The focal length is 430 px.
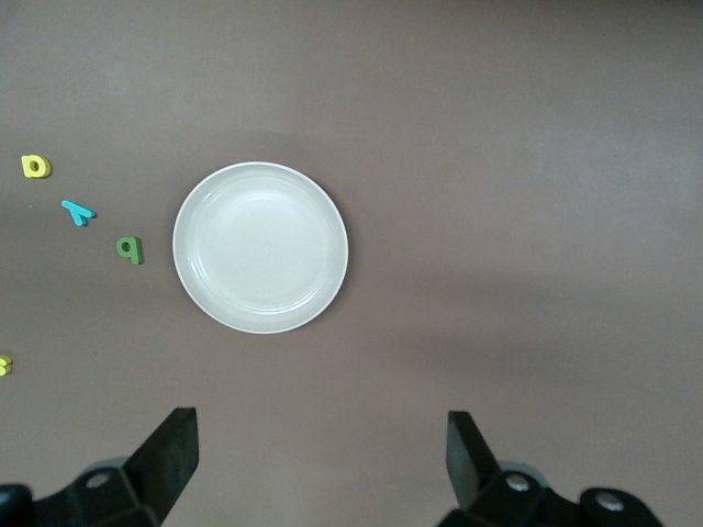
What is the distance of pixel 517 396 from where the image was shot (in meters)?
0.551

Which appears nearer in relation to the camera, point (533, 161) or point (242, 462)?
point (533, 161)

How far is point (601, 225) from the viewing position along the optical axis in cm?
50.7

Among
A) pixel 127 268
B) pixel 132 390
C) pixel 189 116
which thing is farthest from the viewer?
pixel 132 390

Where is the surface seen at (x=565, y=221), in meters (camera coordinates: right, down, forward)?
(0.252, -0.053, 0.505)

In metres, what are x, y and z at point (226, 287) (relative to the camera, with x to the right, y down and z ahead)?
(-0.153, 0.026, 0.509)

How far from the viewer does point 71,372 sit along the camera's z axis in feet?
1.769

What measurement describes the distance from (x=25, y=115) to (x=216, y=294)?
29.0 cm

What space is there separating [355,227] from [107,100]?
0.312 meters

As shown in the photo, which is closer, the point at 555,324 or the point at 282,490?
the point at 555,324

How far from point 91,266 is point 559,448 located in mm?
645

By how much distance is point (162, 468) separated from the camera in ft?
0.396

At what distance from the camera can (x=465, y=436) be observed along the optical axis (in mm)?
128

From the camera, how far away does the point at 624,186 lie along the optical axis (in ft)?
1.631

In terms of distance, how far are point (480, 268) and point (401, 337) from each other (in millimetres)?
129

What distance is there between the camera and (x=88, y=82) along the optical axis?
1.529 ft

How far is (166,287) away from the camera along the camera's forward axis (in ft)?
1.694

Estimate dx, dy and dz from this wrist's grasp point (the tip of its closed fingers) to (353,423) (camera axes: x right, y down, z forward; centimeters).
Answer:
(0.9, 14.8, 39.3)

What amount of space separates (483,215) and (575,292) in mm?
153

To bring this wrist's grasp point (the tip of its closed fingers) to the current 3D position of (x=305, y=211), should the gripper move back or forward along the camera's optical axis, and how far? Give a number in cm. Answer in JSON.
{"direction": "forward", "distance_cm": 32.5}

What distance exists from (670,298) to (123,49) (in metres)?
0.707

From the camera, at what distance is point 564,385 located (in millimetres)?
549

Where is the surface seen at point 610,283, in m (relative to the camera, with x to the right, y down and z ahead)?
(0.316, 0.023, 0.522)

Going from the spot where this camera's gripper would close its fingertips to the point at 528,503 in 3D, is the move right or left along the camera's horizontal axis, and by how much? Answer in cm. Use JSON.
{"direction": "right", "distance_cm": 5.1}

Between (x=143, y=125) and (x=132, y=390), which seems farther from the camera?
(x=132, y=390)

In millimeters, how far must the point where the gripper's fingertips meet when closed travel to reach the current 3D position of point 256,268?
362

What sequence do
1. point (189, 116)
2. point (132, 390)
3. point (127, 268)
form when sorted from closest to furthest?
point (189, 116), point (127, 268), point (132, 390)
